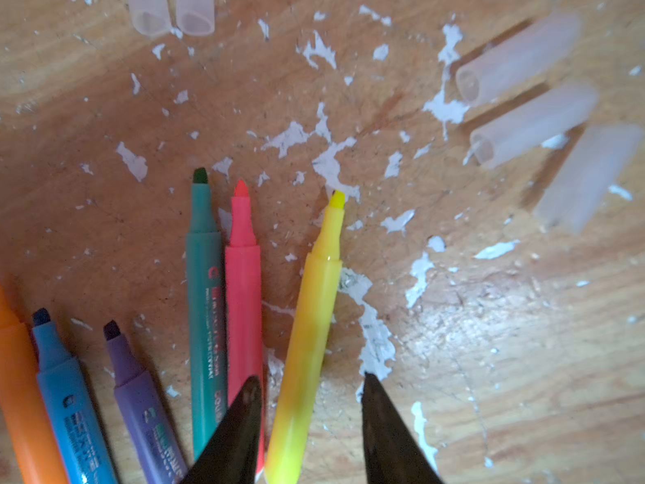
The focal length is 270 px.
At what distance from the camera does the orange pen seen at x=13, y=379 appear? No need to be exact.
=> Looks like 125 millimetres.
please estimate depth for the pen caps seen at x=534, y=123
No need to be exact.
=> About 106 millimetres from the camera.
